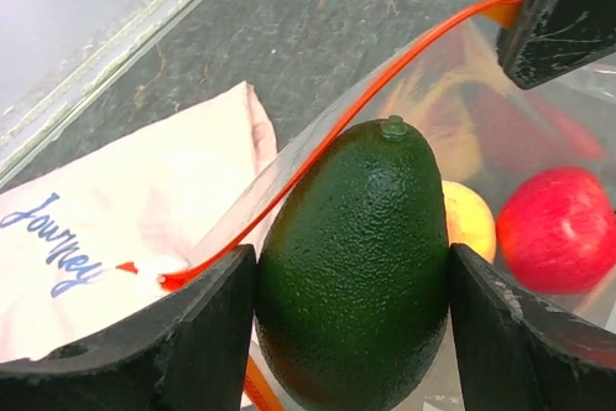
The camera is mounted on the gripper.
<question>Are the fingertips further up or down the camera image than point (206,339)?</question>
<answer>Up.</answer>
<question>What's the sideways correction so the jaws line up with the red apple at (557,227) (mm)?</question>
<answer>116 mm to the right.</answer>
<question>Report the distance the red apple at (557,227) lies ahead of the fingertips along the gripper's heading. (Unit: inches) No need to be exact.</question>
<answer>3 in.</answer>
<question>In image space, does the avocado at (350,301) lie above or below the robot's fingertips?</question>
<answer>Below.</answer>
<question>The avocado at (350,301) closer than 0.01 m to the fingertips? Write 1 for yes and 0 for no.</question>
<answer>0</answer>
